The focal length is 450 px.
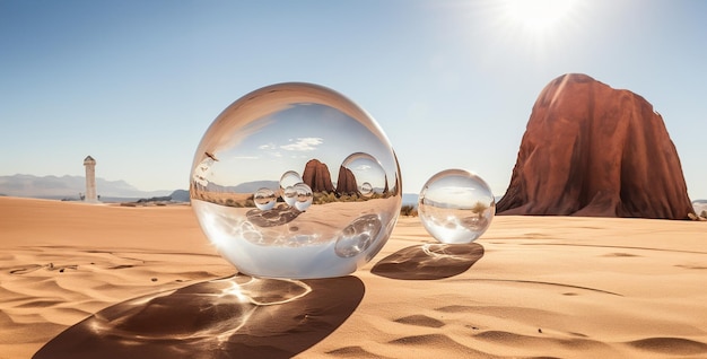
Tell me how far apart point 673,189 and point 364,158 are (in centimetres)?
2548

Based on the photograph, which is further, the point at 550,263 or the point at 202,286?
the point at 550,263

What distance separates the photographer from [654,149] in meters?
23.1

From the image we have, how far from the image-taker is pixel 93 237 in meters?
7.08

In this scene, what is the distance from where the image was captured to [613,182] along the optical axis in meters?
22.0

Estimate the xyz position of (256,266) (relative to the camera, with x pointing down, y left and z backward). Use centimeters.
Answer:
(59, 65, -302)

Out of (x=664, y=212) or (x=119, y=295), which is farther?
(x=664, y=212)

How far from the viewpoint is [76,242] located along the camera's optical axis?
6.37 meters

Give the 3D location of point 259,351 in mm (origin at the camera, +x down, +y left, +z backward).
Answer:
(777, 426, -2037)

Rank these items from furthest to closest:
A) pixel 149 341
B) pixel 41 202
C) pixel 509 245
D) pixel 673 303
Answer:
pixel 41 202 → pixel 509 245 → pixel 673 303 → pixel 149 341

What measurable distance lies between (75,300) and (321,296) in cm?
163

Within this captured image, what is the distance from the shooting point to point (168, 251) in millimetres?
5438

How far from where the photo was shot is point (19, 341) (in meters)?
2.27

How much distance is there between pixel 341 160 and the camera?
112 inches

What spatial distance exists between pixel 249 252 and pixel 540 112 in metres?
25.5

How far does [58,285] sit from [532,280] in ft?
11.6

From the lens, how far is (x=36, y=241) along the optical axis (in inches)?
250

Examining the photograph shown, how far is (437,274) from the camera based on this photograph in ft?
11.8

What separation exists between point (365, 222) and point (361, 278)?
0.66m

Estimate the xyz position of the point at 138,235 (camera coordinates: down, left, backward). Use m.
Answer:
(0.95, 3.67, -7.71)

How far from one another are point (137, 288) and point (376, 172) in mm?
1955

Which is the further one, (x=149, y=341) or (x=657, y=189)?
(x=657, y=189)

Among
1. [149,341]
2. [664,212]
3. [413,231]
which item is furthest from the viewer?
[664,212]
